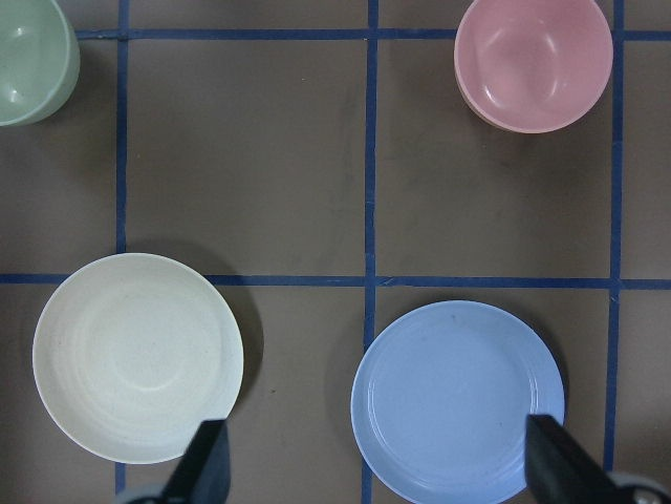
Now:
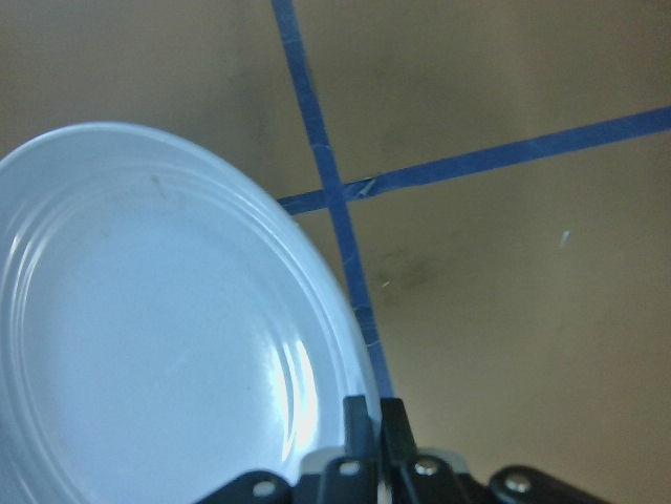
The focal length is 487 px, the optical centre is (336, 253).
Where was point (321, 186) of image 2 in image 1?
[364, 274]
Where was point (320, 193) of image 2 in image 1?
[363, 278]
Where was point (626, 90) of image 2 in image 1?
[512, 266]
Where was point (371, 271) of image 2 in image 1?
[380, 325]
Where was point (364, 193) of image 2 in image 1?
[386, 284]
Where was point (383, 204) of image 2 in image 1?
[394, 291]
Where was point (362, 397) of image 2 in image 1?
on the gripper
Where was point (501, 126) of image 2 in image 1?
[458, 268]
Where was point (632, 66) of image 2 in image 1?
[516, 257]
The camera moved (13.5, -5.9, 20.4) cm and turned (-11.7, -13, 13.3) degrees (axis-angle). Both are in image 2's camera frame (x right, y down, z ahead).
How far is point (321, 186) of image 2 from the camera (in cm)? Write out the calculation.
Match in image 1: (364, 274)
Lens distortion: small
Without the rotation = (364, 274) rotated by (11.7, 13, -13.3) degrees = (471, 152)
Disparity in x = 471 - 321 = 150 px
Pixels from centre = 471 - 336 = 135 px
Depth = (focal length × move right - pixels from centre × move ahead) / disparity = (487 × 13.5 - 135 × 20.4) / 150 = (6574.5 - 2754) / 150 = 3820.5 / 150 = 25.5 cm
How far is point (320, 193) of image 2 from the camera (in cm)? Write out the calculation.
Match in image 1: (363, 278)
Lens distortion: small
Without the rotation = (363, 278) rotated by (11.7, 13, -13.3) degrees = (471, 157)
Disparity in x = 471 - 320 = 151 px
Pixels from centre = 471 - 336 = 135 px
Depth = (focal length × move right - pixels from centre × move ahead) / disparity = (487 × 13.5 - 135 × 20.4) / 151 = (6574.5 - 2754) / 151 = 3820.5 / 151 = 25.3 cm
